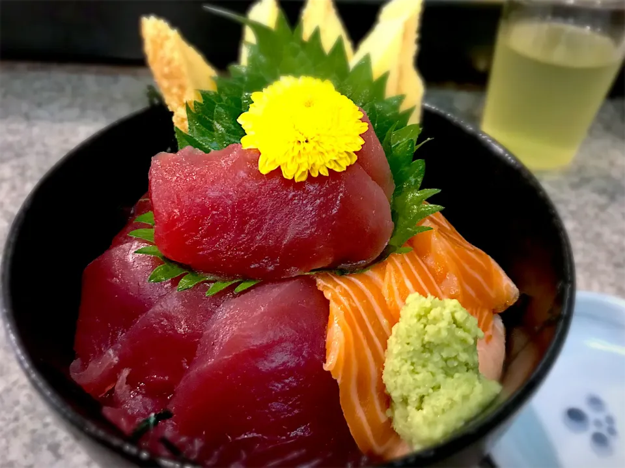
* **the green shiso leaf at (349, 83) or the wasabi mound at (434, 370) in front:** wasabi mound
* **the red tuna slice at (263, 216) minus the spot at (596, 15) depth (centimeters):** -12.7
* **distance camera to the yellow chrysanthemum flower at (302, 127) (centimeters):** 19.1
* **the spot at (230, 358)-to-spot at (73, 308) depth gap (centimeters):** 3.1
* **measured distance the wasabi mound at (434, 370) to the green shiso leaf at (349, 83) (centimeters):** 10.6
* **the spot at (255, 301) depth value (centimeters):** 19.4
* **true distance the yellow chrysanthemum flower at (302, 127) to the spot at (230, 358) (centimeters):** 5.6
